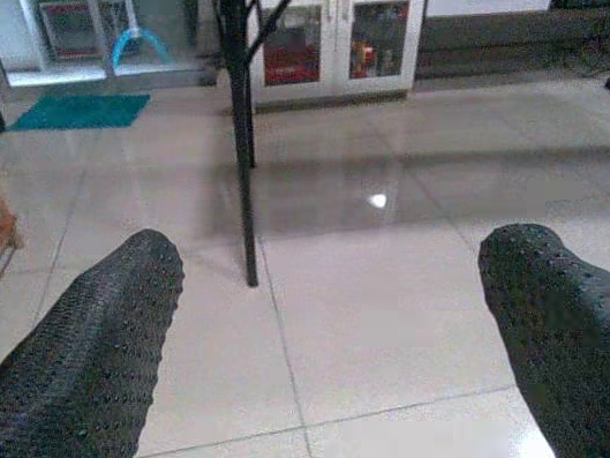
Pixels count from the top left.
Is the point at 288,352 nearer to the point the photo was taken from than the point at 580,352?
no
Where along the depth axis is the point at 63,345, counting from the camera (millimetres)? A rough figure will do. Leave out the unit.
63
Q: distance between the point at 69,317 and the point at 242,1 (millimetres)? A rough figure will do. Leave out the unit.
823
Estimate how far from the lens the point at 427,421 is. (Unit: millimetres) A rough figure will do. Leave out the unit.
862
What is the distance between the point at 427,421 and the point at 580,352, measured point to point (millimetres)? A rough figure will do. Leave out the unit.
877
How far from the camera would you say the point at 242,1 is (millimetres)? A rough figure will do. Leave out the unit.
782
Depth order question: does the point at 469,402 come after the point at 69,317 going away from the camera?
yes
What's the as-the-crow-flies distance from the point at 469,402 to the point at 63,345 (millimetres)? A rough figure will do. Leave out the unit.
951
